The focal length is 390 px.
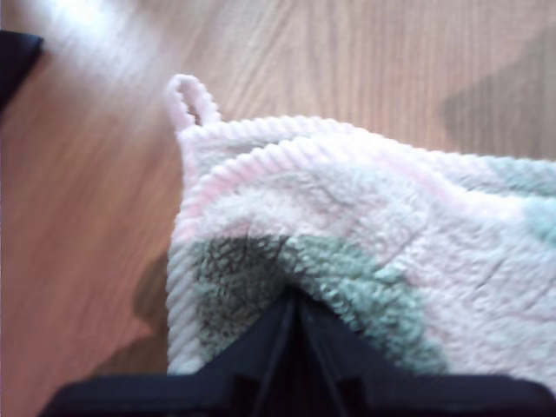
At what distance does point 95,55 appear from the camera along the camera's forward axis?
8.68 inches

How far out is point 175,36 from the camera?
0.213 metres

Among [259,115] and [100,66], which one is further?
[100,66]

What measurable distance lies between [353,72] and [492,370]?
130 mm

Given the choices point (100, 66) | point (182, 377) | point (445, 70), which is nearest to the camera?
point (182, 377)

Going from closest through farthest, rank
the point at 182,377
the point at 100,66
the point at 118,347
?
the point at 182,377
the point at 118,347
the point at 100,66

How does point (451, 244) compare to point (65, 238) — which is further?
point (65, 238)

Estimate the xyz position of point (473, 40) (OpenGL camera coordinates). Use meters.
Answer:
(0.082, 0.075, -0.172)

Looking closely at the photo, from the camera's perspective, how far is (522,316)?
116mm

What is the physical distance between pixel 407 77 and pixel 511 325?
108 millimetres

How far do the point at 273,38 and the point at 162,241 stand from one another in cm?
11.5

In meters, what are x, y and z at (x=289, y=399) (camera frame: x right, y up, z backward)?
(0.002, -0.053, -0.113)

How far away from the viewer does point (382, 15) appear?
0.189 meters

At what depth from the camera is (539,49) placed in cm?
16.3

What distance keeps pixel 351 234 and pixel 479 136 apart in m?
0.071

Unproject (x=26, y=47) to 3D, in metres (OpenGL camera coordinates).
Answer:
(-0.148, 0.095, -0.226)

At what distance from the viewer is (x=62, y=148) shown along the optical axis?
19.6cm

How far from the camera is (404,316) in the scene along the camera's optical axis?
0.376 ft

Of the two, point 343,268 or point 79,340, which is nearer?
point 343,268

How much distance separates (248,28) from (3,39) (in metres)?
0.151

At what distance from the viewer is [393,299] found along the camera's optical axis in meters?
0.116

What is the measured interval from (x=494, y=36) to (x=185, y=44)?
0.149 metres

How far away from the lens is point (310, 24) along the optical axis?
19.6 centimetres
